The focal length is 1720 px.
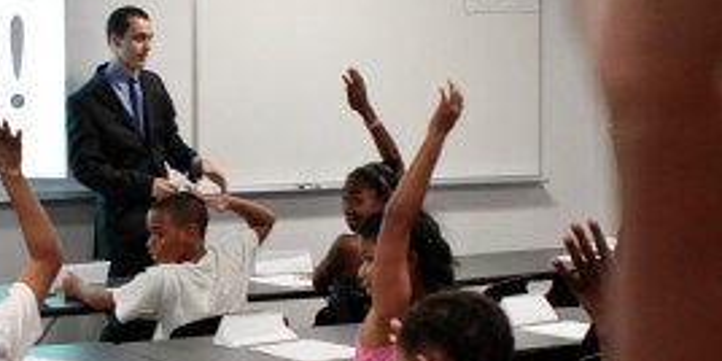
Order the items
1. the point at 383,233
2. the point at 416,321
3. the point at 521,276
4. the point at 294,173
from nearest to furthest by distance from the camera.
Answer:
the point at 416,321 → the point at 383,233 → the point at 521,276 → the point at 294,173

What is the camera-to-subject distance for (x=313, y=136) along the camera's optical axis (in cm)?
900

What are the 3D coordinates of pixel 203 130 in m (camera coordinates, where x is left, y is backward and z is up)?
(0.80, -8.70, 0.25)

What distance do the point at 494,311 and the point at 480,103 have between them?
6779mm

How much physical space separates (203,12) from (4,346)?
4.73m

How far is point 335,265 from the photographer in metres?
6.76

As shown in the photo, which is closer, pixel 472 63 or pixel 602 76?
pixel 602 76

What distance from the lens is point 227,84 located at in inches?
345

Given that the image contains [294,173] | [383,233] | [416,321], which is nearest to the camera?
[416,321]

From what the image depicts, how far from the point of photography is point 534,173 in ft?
32.2

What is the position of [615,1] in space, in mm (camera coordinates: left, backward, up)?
(-48, -325, 34)

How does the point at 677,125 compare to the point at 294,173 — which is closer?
the point at 677,125

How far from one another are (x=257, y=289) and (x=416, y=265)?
2.26 m

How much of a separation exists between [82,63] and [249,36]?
92 centimetres

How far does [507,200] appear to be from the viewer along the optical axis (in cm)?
972

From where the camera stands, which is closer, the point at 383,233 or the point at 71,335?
the point at 383,233

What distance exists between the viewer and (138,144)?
813 cm

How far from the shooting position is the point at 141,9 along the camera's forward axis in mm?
8400

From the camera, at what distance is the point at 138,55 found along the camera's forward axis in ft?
26.5

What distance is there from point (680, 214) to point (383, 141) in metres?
6.40

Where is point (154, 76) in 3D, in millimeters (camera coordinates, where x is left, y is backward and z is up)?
(998, -8309, 502)

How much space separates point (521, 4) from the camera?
9.64 meters

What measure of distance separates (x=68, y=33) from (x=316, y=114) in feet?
4.66
